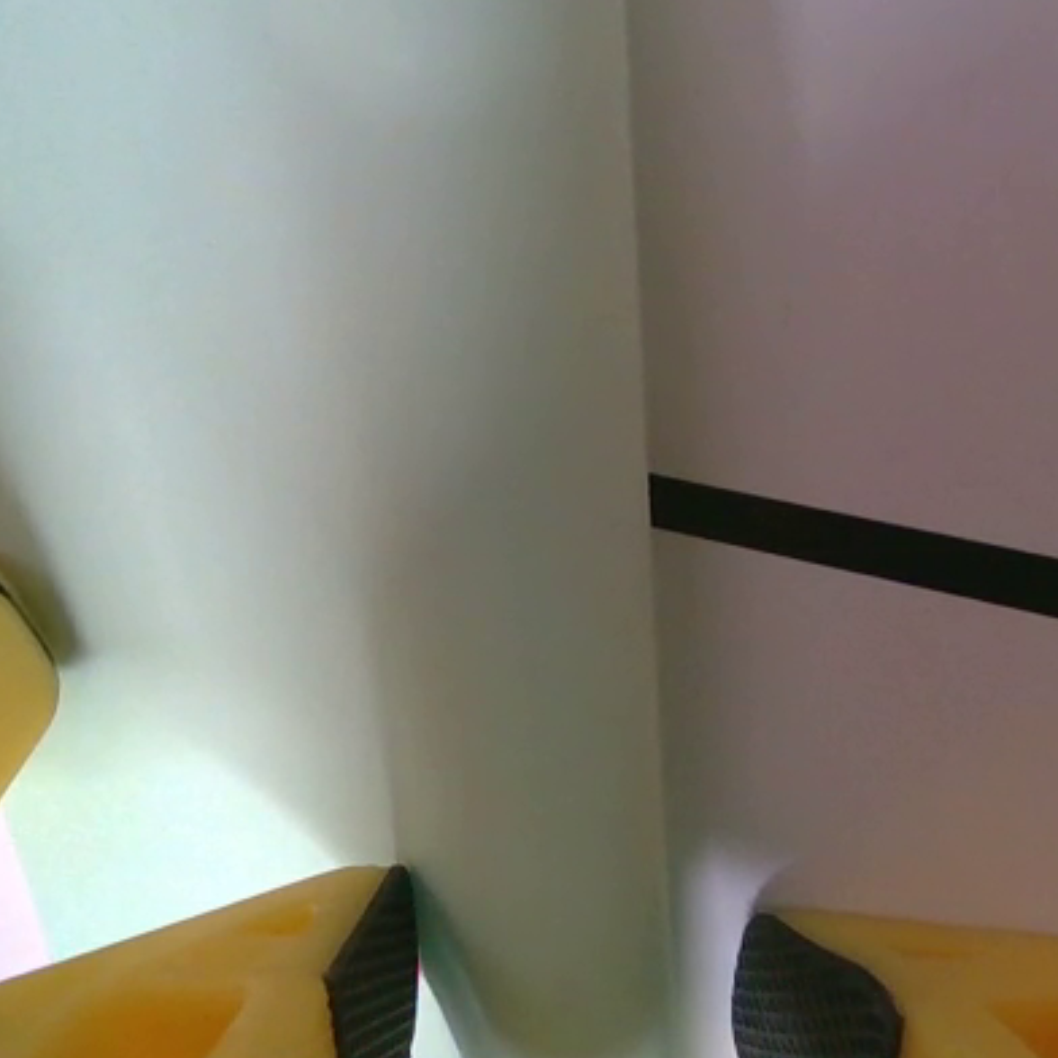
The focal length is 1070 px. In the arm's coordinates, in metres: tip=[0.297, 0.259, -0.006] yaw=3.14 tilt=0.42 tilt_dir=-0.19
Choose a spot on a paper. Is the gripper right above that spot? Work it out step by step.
Paper: pixel (273, 349)
Going straight down, the gripper lands at: (616, 915)
Offset right in the image: about -0.019 m
Offset up in the image: about 0.051 m
Image right, in the arm's axes = (cos(yaw), sin(yaw)) = (cos(3.14), sin(3.14)) = (-1.000, 0.002)
Image up, in the arm's axes = (-sin(yaw), cos(yaw)) = (-0.002, -1.000)
Move = offset right * image right + offset up * image up = -0.019 * (-1.000, 0.002) + 0.051 * (-0.002, -1.000) = (0.019, -0.051) m
Goal = tip + move = (0.297, 0.259) + (0.019, -0.051) = (0.316, 0.208) m
Distance to move = sqrt(0.019^2 + (-0.051)^2) = 0.054 m
Lined up (within 0.02 m)? 0.054 >= 0.02, so no
